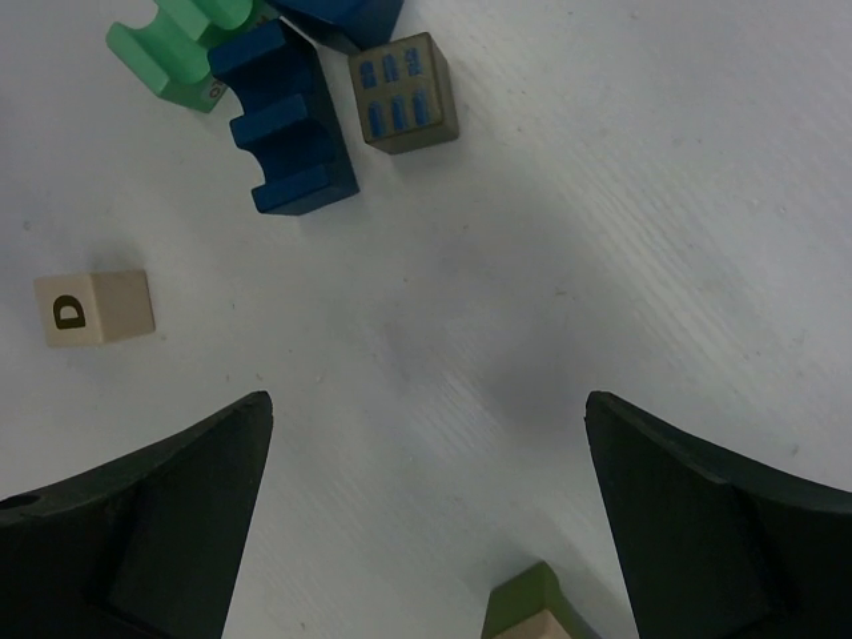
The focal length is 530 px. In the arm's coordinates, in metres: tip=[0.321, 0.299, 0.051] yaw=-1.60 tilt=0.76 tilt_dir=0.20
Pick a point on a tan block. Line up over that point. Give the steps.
Tan block: at (89, 309)
Where the gripper would land: (464, 354)
Offset right in the picture ~ -0.146 m
Offset up in the picture ~ 0.017 m
Picture right, in the arm's axes = (cos(yaw), sin(yaw)) = (cos(-1.60), sin(-1.60)) = (-0.029, -1.000)
Picture up, in the arm's axes = (-sin(yaw), cos(yaw)) = (1.000, -0.029)
Move = offset right * picture right + offset up * picture up = -0.146 * (-0.029, -1.000) + 0.017 * (1.000, -0.029) = (0.021, 0.146) m
New position = tip + move = (0.321, 0.299) + (0.021, 0.146) = (0.342, 0.445) m
Distance to move = sqrt(0.021**2 + 0.146**2) = 0.148 m
Lined up before moving (within 0.02 m)? 0.148 >= 0.02, so no
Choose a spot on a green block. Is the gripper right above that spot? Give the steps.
Green block: at (164, 52)
Where the gripper would land: (464, 354)
Offset right in the picture ~ -0.107 m
Offset up in the picture ~ 0.111 m
Picture right, in the arm's axes = (cos(yaw), sin(yaw)) = (cos(-1.60), sin(-1.60)) = (-0.029, -1.000)
Picture up, in the arm's axes = (-sin(yaw), cos(yaw)) = (1.000, -0.029)
Move = offset right * picture right + offset up * picture up = -0.107 * (-0.029, -1.000) + 0.111 * (1.000, -0.029) = (0.114, 0.104) m
New position = tip + move = (0.321, 0.299) + (0.114, 0.104) = (0.435, 0.403) m
Distance to move = sqrt(0.114**2 + 0.104**2) = 0.154 m
Lined up (within 0.02 m)? 0.154 >= 0.02, so no
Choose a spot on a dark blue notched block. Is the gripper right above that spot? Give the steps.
Dark blue notched block: at (288, 127)
Where the gripper would land: (464, 354)
Offset right in the picture ~ -0.055 m
Offset up in the picture ~ 0.080 m
Picture right, in the arm's axes = (cos(yaw), sin(yaw)) = (cos(-1.60), sin(-1.60)) = (-0.029, -1.000)
Picture up, in the arm's axes = (-sin(yaw), cos(yaw)) = (1.000, -0.029)
Move = offset right * picture right + offset up * picture up = -0.055 * (-0.029, -1.000) + 0.080 * (1.000, -0.029) = (0.082, 0.053) m
New position = tip + move = (0.321, 0.299) + (0.082, 0.053) = (0.403, 0.352) m
Distance to move = sqrt(0.082**2 + 0.053**2) = 0.098 m
Lined up (within 0.02 m)? 0.098 >= 0.02, so no
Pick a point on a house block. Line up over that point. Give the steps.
House block: at (401, 79)
Where the gripper would land: (464, 354)
Offset right in the picture ~ -0.016 m
Offset up in the picture ~ 0.094 m
Picture right, in the arm's axes = (cos(yaw), sin(yaw)) = (cos(-1.60), sin(-1.60)) = (-0.029, -1.000)
Picture up, in the arm's axes = (-sin(yaw), cos(yaw)) = (1.000, -0.029)
Move = offset right * picture right + offset up * picture up = -0.016 * (-0.029, -1.000) + 0.094 * (1.000, -0.029) = (0.094, 0.013) m
New position = tip + move = (0.321, 0.299) + (0.094, 0.013) = (0.415, 0.312) m
Distance to move = sqrt(0.094**2 + 0.013**2) = 0.095 m
Lined up before moving (within 0.02 m)? 0.095 >= 0.02, so no
